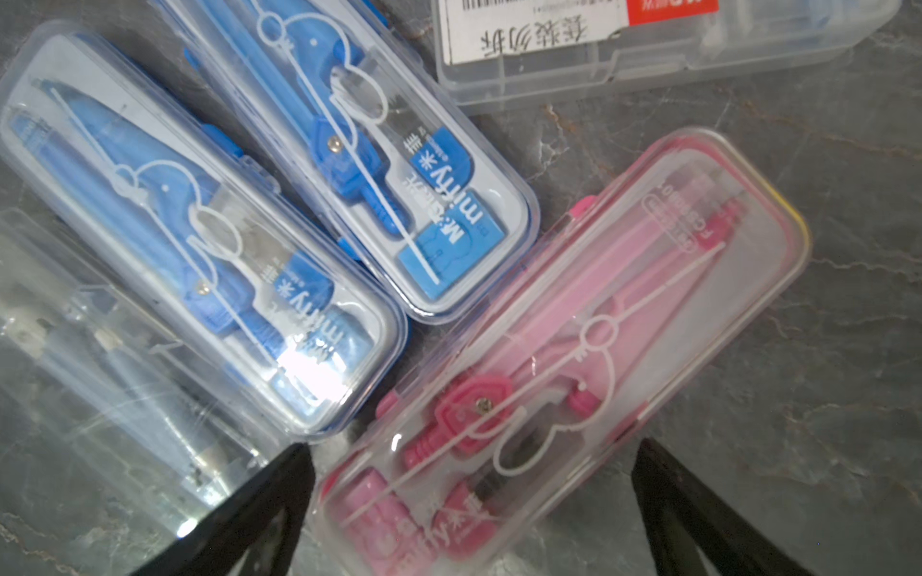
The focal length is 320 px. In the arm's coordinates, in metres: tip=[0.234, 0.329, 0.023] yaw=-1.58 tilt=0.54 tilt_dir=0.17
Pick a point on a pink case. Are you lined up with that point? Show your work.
Pink case: at (664, 265)
Going straight down, the gripper lands at: (469, 465)
Gap right in the picture ≈ 0.054 m
Gap up in the picture ≈ 0.054 m
Picture right, in the arm's axes = (cos(yaw), sin(yaw)) = (cos(-1.58), sin(-1.58)) = (-0.009, -1.000)
Picture up, in the arm's axes = (-sin(yaw), cos(yaw)) = (1.000, -0.009)
Move = gap right * picture right + gap up * picture up = 0.054 * (-0.009, -1.000) + 0.054 * (1.000, -0.009) = (0.054, -0.054) m
Target = tip + move = (0.234, 0.329) + (0.054, -0.054) = (0.288, 0.275) m
Distance to move = sqrt(0.054^2 + (-0.054)^2) = 0.076 m
Lined up (within 0.02 m)? 0.076 >= 0.02, so no
